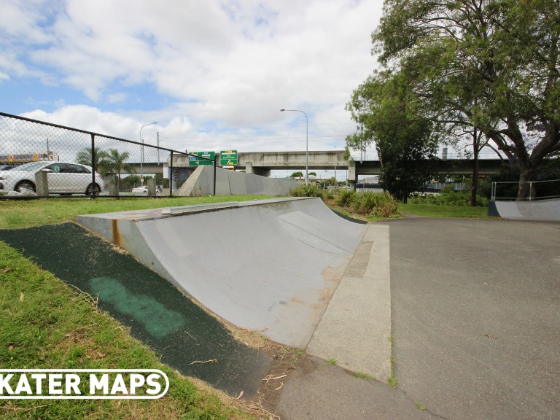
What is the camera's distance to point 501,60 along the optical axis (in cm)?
1443

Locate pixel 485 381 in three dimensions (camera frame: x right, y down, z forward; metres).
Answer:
(1.74, 1.46, 2.63)

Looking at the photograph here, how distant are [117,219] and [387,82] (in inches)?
740

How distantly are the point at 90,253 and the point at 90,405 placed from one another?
1932mm

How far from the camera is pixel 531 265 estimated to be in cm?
638

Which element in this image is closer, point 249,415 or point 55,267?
point 249,415

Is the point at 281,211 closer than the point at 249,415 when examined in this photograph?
No

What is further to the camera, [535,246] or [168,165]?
[168,165]

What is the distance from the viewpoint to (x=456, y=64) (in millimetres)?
15683

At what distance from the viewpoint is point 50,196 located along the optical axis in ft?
20.9

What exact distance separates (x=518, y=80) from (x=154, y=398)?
18738 mm

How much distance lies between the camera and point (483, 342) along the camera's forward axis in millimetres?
3296

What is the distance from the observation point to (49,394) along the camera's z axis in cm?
179

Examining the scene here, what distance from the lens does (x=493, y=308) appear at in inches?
166

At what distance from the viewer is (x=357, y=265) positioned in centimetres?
670

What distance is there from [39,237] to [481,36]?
20.6 m

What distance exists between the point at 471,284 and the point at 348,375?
3.69 meters

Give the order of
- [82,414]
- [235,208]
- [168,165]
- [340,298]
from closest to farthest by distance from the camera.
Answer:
1. [82,414]
2. [340,298]
3. [235,208]
4. [168,165]

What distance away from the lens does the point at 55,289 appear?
258 centimetres

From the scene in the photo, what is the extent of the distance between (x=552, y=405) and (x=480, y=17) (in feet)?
67.4

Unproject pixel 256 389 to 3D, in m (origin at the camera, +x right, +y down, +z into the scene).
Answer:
(-0.19, 1.43, 2.38)

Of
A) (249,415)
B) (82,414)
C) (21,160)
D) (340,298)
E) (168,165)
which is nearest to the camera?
(82,414)

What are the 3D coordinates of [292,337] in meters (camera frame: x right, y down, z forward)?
(0.13, 1.39, 3.28)
